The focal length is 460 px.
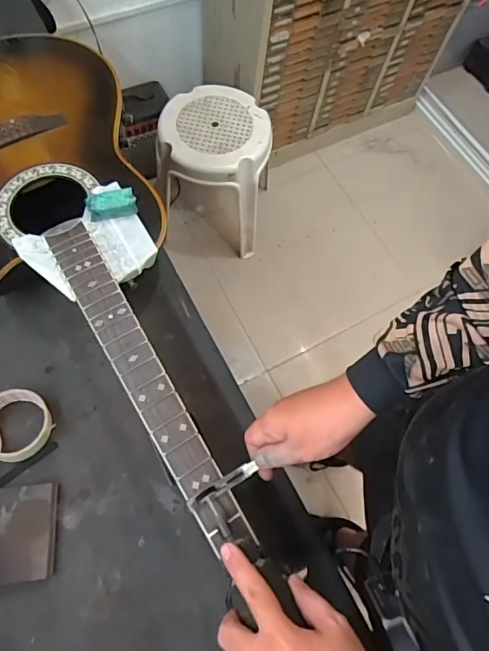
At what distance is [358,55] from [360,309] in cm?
82.0

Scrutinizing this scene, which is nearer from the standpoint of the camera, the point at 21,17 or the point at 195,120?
the point at 21,17

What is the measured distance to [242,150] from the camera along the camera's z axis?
1.21 meters

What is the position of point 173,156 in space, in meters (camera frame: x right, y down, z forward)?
(-0.194, -0.464, 1.207)

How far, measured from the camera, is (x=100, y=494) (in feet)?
2.03

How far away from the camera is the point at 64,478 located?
0.62m

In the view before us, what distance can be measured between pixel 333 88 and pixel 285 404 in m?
1.34

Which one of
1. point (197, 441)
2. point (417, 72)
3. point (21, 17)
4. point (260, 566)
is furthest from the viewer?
point (417, 72)

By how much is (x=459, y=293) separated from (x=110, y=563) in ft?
1.67

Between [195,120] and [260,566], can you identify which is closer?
[260,566]

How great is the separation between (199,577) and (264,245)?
1188 millimetres

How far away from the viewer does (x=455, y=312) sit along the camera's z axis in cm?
42.0

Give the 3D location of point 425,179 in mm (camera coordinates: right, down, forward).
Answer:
(717, -584, 1778)

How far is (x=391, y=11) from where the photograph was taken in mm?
1267

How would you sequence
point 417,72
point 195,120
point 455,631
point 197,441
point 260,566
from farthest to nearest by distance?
point 417,72, point 195,120, point 197,441, point 260,566, point 455,631

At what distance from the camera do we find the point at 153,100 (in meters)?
1.52

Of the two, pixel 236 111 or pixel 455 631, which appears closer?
pixel 455 631

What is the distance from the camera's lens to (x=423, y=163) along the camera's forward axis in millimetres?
1801

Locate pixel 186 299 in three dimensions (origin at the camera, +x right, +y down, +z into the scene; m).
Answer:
(-0.091, -0.044, 0.720)

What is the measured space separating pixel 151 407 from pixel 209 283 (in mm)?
1027

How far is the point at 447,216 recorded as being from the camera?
5.521 feet

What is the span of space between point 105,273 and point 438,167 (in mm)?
1638

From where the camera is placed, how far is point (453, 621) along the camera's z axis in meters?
0.33
